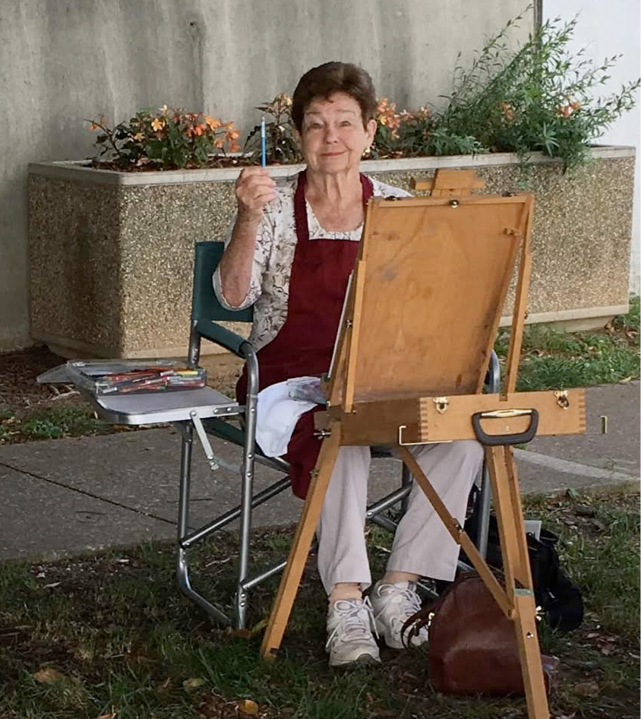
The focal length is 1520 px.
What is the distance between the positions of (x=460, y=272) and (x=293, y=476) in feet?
2.18

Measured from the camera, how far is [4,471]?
519 cm

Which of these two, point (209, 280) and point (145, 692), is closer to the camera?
point (145, 692)

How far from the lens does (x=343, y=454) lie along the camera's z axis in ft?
11.9

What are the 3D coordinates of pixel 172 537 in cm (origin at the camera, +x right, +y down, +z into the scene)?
(-44, 53, 452)

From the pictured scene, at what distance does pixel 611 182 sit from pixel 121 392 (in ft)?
14.8

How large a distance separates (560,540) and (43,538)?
1535 mm

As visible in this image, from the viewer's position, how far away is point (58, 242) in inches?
264

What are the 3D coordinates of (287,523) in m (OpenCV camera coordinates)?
(-0.10, 0.51, 4.70)

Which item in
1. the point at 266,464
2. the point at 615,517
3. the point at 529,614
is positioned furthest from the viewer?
the point at 615,517

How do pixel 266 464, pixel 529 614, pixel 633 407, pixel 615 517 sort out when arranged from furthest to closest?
pixel 633 407 > pixel 615 517 > pixel 266 464 > pixel 529 614

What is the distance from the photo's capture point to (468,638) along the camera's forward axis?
11.1 ft

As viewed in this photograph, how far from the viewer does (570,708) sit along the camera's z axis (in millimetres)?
3434

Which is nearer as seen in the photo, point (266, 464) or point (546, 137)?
point (266, 464)

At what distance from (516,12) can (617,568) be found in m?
4.45

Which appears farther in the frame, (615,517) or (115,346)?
(115,346)

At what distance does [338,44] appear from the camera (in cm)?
755

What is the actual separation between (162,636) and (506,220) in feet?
4.34

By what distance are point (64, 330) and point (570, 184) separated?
2627 mm

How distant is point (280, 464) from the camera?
148 inches

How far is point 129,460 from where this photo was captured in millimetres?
5387

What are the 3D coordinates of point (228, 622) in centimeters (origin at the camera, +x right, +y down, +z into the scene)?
(-23, 66, 379)

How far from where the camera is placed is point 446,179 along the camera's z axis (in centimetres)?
344
